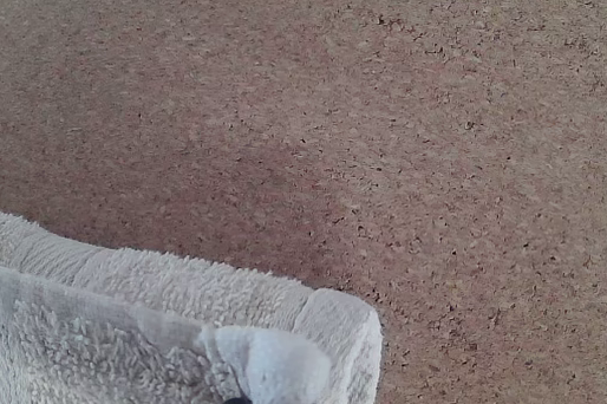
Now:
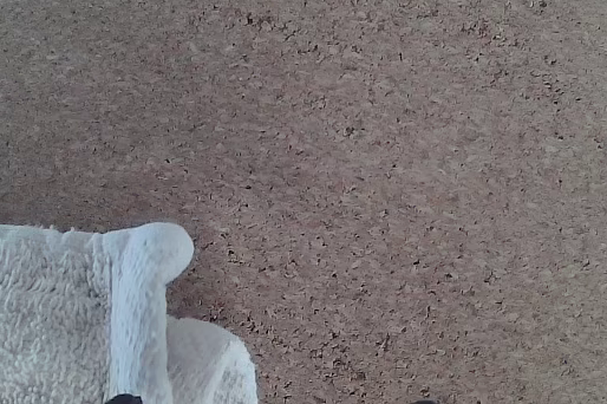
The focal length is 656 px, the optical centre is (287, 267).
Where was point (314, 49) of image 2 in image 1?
[440, 50]
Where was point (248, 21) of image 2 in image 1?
[380, 22]
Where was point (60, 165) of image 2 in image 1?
[195, 139]
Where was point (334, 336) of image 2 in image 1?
[452, 308]
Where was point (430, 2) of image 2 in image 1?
[538, 18]
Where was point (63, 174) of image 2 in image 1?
[197, 147]
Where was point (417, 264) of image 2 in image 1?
[526, 246]
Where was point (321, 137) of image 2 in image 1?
[446, 129]
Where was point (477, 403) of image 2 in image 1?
[572, 377]
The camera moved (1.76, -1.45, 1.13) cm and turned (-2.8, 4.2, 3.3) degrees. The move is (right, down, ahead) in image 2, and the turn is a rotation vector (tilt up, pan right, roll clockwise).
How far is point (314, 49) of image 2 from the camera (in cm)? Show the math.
Match in image 1: (440, 50)
Lens distortion: too large to triangulate
Estimated depth ~ 13.9 cm
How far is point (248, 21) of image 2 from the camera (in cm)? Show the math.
Match in image 1: (380, 22)
Lens distortion: too large to triangulate
Estimated depth ~ 14.2 cm
